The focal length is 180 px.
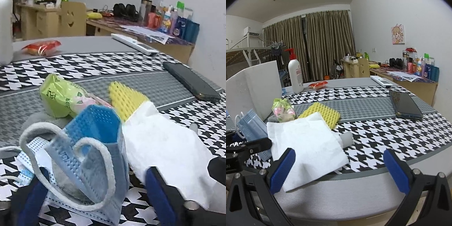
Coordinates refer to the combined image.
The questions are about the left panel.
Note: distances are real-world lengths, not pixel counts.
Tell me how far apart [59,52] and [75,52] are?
3.8 centimetres

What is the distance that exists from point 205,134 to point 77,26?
1073mm

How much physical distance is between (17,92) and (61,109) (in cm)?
12.4

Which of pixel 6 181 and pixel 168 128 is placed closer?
pixel 6 181

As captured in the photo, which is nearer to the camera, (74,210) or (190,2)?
(74,210)

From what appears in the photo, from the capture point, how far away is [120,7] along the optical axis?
4.025 feet

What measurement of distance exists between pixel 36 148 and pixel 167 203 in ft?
0.381

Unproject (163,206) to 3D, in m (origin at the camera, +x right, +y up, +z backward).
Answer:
(0.027, -0.047, -0.081)

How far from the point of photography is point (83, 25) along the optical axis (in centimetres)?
100.9

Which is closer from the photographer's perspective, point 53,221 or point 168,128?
point 53,221

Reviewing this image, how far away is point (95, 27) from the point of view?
1045 mm

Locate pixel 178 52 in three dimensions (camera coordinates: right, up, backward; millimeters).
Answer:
(398, 365, -1003)

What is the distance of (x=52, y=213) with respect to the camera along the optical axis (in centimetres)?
11.6

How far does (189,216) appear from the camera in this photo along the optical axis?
6.8cm

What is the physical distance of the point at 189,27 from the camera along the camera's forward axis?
1.017 meters

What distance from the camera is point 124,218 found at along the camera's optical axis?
12.4cm

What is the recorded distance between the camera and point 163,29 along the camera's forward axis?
1.097 metres
